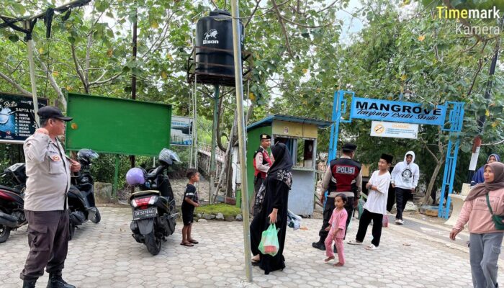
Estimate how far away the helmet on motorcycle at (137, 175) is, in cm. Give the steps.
Edges: (125, 176), (146, 176)
True size ≈ 28.1 cm
Size in the image = 146 − 125 = 21 px
Focal length ≈ 350 px
Distance = focal length × true size ÷ size in the image = 350 × 28.1 ÷ 21 = 468.3 cm
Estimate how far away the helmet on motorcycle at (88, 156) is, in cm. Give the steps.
Edges: (77, 156), (99, 156)
True size ≈ 34.8 cm
Size in the image = 99 − 77 = 22 px
Distance = focal length × true size ÷ size in the image = 350 × 34.8 ÷ 22 = 553.6 cm
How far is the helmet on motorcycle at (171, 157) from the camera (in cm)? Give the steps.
Edges: (159, 153), (182, 162)
True size ≈ 36.5 cm
Size in the image = √((182 − 159)² + (162 − 153)²) = 25 px
Distance = focal length × true size ÷ size in the image = 350 × 36.5 ÷ 25 = 511.0 cm
